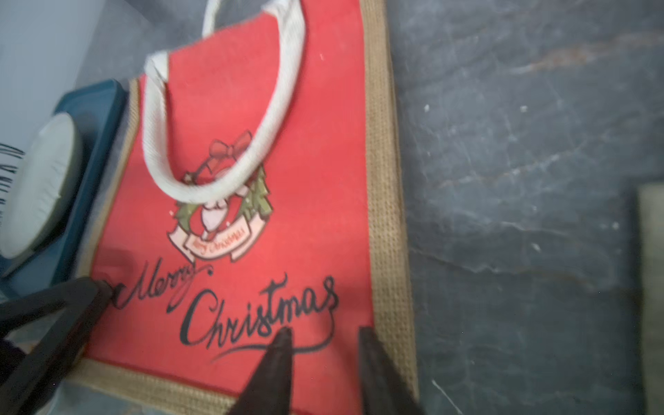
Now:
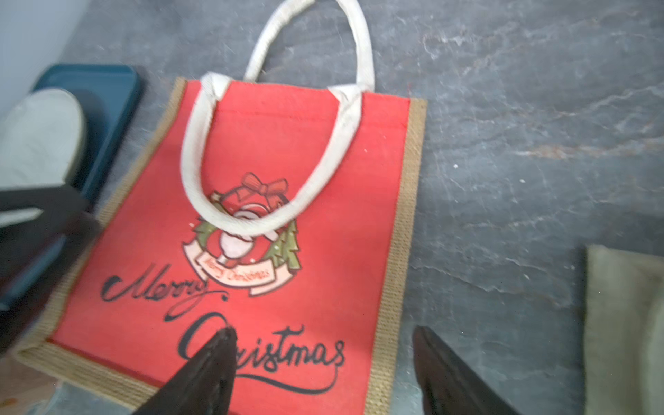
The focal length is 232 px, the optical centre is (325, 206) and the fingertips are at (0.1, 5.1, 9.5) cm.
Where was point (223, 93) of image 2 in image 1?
[168, 70]
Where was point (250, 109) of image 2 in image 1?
[196, 74]
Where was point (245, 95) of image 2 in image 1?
[187, 63]
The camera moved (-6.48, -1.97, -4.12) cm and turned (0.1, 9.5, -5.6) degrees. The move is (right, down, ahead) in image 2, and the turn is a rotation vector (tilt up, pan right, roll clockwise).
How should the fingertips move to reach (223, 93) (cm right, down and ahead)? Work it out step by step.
Match in image 1: (168, 70)
Lens distortion: small
With the camera's turn undone = (168, 70) rotated by (-0.1, -9.5, 5.6) degrees = (122, 33)
Parallax in x = 122 - 223 = -101 px
Pixels from centre = 122 - 325 = -203 px
Depth = (focal length * move right - pixels from centre * move ahead) / parallax = (232 * (-6.48) - (-203) * (-4.12)) / (-101) = (-1503.36 - 836.36) / (-101) = -2339.72 / (-101) = 23.2 cm
Right of the camera ~ -10.2 cm
Down from the camera ~ -10.6 cm
From the fingertips = (right, down, depth) - fingertips = (-10.2, -10.6, 23.2) - (0.1, 5.1, 9.5) = (-10.3, -15.7, 13.7) cm
Between the fingers? no
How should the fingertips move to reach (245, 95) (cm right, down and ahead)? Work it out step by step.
Match in image 1: (187, 63)
Lens distortion: small
With the camera's turn undone = (187, 63) rotated by (-0.1, -9.5, 5.6) degrees = (146, 30)
Parallax in x = 146 - 245 = -99 px
Pixels from centre = 146 - 325 = -179 px
Depth = (focal length * move right - pixels from centre * move ahead) / parallax = (232 * (-6.48) - (-179) * (-4.12)) / (-99) = (-1503.36 - 737.48) / (-99) = -2240.84 / (-99) = 22.6 cm
Right of the camera ~ -7.8 cm
Down from the camera ~ -10.0 cm
From the fingertips = (right, down, depth) - fingertips = (-7.8, -10.0, 22.6) - (0.1, 5.1, 9.5) = (-7.9, -15.1, 13.1) cm
Between the fingers? no
